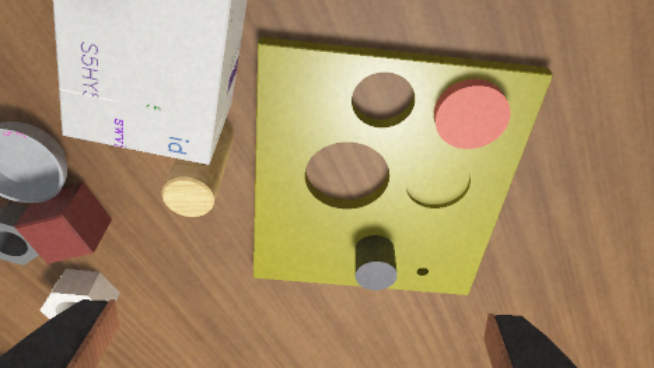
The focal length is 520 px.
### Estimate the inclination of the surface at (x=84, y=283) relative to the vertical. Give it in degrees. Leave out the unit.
0

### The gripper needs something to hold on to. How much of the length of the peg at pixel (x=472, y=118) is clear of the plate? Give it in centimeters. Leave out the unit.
0.7

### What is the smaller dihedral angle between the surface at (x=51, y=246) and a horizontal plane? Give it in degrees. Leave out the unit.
0

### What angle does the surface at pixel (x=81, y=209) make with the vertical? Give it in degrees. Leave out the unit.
0

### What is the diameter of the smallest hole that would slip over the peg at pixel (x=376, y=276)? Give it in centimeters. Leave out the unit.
2.5

